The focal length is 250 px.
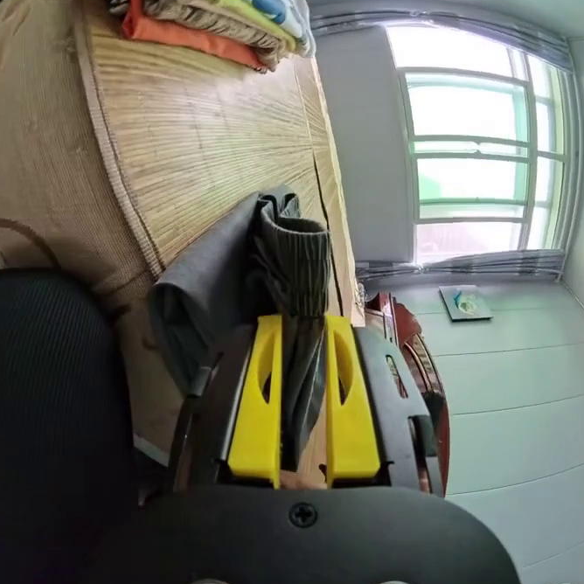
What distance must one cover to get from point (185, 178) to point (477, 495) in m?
2.177

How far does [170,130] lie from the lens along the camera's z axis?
7.50 inches

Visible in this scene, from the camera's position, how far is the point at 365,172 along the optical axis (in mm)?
2410

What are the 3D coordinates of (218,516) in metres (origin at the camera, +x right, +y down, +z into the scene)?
(-0.018, 0.050, 0.039)

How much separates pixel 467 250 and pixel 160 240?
3561mm

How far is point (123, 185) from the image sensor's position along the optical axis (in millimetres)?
148

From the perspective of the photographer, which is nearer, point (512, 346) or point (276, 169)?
point (276, 169)

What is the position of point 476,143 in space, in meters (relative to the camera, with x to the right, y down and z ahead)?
(1.972, -1.705, 1.994)

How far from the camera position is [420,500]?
40 mm

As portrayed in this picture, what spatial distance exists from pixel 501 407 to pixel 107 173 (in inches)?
99.14

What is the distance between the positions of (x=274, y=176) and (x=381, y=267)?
108.40 inches

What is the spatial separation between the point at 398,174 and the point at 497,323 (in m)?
1.967

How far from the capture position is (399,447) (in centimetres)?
5.9

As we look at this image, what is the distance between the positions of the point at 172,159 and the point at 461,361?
256.6 cm

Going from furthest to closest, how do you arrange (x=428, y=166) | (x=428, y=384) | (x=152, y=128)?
(x=428, y=166) → (x=428, y=384) → (x=152, y=128)

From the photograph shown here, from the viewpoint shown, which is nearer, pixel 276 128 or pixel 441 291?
pixel 276 128

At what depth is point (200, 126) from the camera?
23.5 cm

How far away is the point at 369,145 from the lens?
7.371 ft

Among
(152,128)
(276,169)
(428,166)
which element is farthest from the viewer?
(428,166)

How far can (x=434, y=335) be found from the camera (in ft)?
7.543

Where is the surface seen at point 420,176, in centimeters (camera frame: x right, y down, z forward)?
(142.7, -135.4, 243.8)

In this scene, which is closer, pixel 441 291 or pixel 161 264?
pixel 161 264

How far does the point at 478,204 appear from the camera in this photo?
240.0cm
